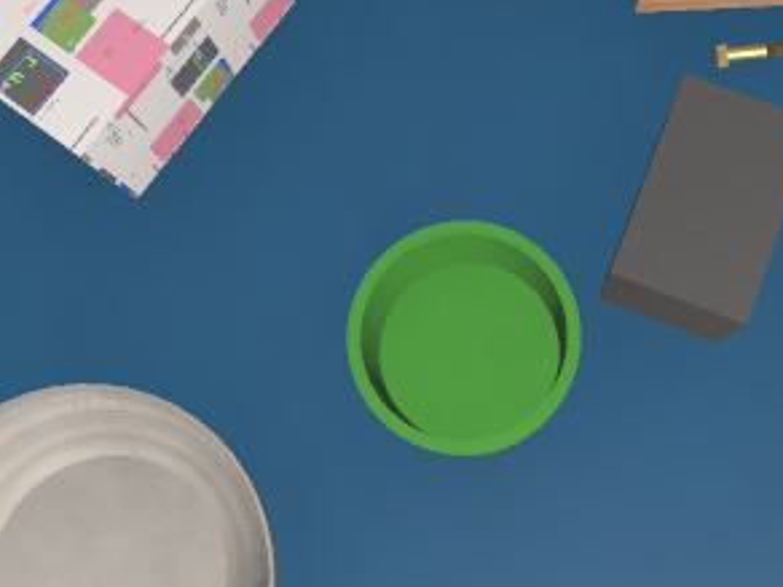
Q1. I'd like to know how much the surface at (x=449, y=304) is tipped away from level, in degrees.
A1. 0°

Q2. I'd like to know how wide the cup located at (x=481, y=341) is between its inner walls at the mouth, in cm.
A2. 5.9 cm

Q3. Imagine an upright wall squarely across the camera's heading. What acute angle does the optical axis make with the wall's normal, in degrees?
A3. 80°

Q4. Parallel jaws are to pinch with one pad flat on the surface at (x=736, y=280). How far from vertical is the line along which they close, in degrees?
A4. 0°

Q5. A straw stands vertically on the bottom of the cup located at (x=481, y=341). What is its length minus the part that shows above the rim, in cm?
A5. 4.9 cm

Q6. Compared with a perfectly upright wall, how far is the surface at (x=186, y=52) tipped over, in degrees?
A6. 1°

